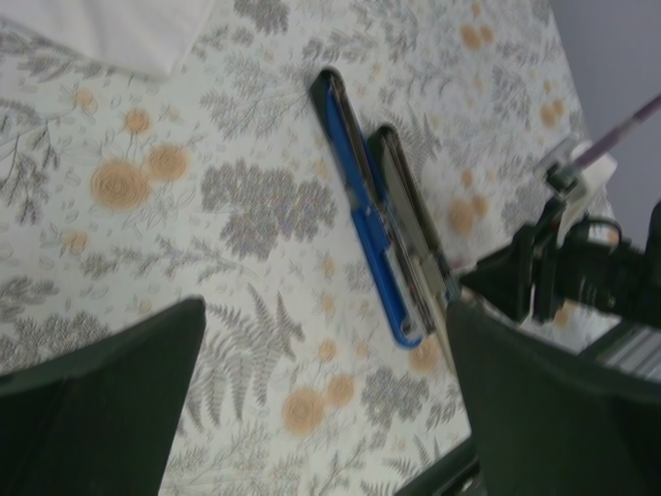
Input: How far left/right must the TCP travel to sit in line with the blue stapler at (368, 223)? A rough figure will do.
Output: right 4 cm
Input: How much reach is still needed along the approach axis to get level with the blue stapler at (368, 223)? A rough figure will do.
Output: about 20 cm
